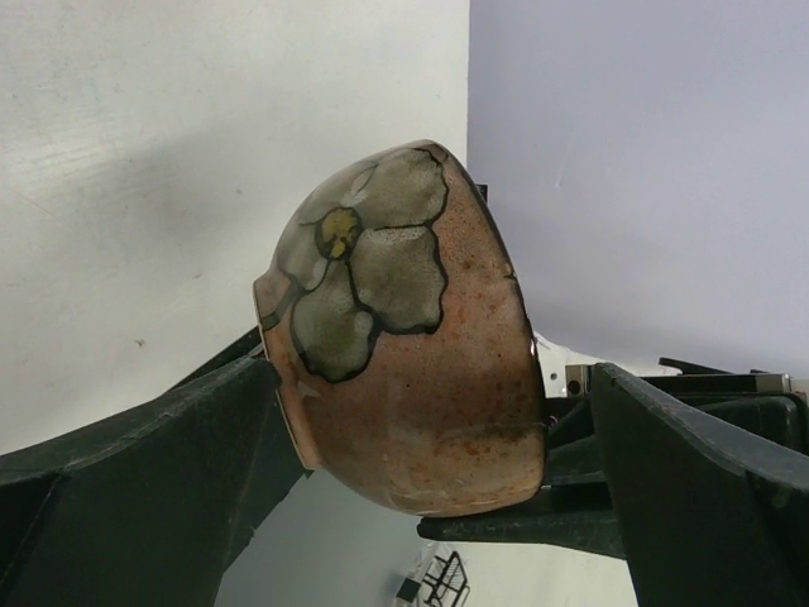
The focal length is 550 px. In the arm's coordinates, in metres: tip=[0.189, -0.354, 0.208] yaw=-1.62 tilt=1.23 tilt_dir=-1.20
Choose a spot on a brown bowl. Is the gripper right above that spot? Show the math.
Brown bowl: at (396, 329)
Going straight down, the gripper lands at: (428, 372)
Gap right in the picture: about -0.007 m
Gap up in the picture: about 0.016 m
Picture right, in the arm's axes = (cos(yaw), sin(yaw)) = (cos(-1.62), sin(-1.62)) = (-0.049, -0.999)
Picture up, in the arm's axes = (-sin(yaw), cos(yaw)) = (0.999, -0.049)
Move = gap right * picture right + gap up * picture up = -0.007 * (-0.049, -0.999) + 0.016 * (0.999, -0.049) = (0.016, 0.006) m
Goal = tip + move = (0.189, -0.354) + (0.016, 0.006) = (0.205, -0.348) m
Distance to move = sqrt(0.016^2 + 0.006^2) = 0.017 m
Lined up (within 0.02 m)? 0.017 < 0.02, so yes
